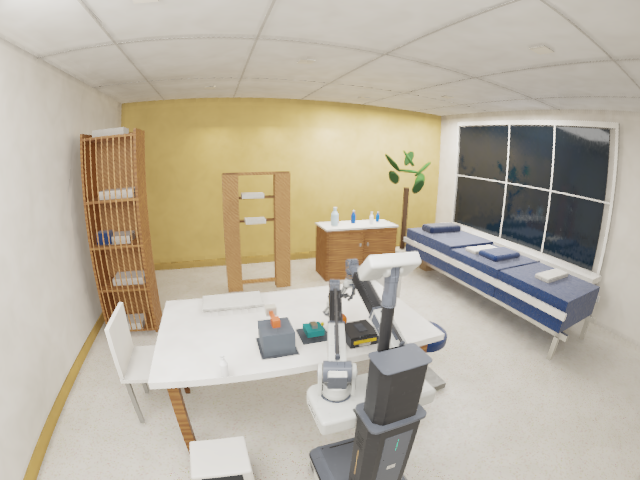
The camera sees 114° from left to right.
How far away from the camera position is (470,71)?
286.1 centimetres

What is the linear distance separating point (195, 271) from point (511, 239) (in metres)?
5.525

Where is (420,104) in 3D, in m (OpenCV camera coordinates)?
(1.820, -2.453, 5.293)

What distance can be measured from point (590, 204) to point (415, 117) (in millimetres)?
3933

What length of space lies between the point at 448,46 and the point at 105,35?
277.5cm

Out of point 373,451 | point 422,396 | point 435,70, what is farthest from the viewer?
point 435,70

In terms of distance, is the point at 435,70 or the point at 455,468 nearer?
the point at 455,468

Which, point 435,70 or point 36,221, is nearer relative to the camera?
point 36,221

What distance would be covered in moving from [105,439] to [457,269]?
452.2 centimetres

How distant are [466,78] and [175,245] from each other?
5190 millimetres

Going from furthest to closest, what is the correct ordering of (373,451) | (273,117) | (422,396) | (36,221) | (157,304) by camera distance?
(273,117)
(157,304)
(36,221)
(422,396)
(373,451)

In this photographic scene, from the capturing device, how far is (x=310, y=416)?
7.557 feet

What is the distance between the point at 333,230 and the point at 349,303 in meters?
2.362

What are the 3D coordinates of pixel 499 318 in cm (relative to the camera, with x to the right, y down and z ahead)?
(240.9, 105.4, 378.0)

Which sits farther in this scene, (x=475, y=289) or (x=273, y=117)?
(x=273, y=117)

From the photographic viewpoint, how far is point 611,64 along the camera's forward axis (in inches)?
62.25

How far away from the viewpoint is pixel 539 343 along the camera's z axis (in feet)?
10.183

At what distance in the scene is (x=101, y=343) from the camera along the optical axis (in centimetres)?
296.2

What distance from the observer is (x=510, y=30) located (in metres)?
1.661

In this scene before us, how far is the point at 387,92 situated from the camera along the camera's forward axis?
177.42 inches

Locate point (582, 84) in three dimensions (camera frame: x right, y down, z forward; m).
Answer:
(2.748, -1.628, 2.301)

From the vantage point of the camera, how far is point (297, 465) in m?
1.819

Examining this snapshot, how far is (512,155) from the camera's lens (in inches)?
184.44
